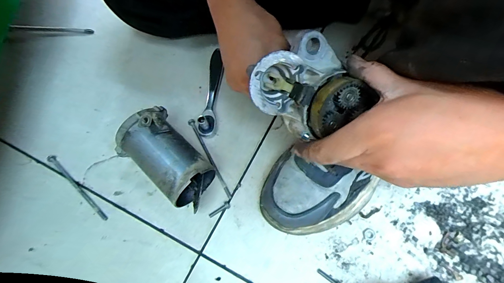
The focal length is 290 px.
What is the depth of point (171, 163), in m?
0.315
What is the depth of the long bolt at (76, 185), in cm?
37.3
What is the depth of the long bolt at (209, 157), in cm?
38.8
